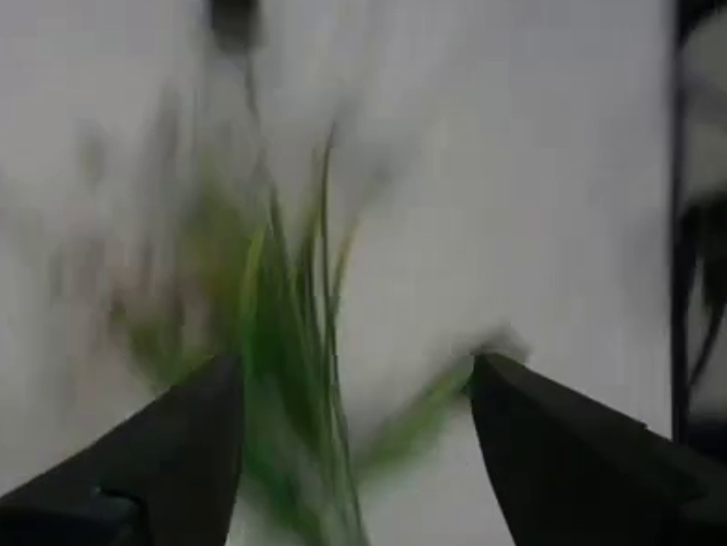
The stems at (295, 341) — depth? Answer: 32.8 centimeters
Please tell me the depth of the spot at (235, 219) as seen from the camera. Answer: 33.4 centimeters
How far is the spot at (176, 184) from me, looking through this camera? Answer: 32.6 centimeters
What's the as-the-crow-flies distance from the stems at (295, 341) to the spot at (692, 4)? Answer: 52.1 centimeters
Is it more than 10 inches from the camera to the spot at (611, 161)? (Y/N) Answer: Y
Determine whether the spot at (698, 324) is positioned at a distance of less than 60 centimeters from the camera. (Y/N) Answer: Y
